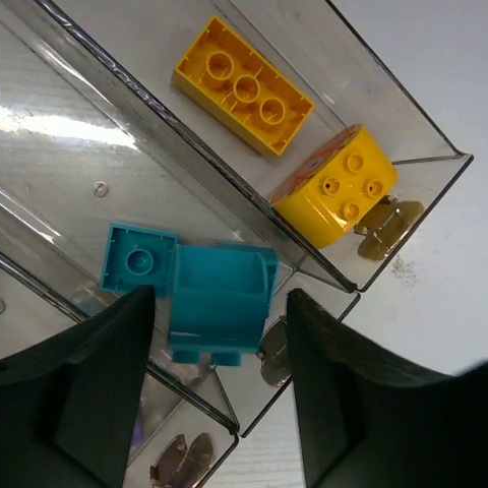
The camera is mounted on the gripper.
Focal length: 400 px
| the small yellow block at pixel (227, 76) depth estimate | 179 millimetres |
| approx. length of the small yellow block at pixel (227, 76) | 62 millimetres |
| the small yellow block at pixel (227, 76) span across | 34 millimetres |
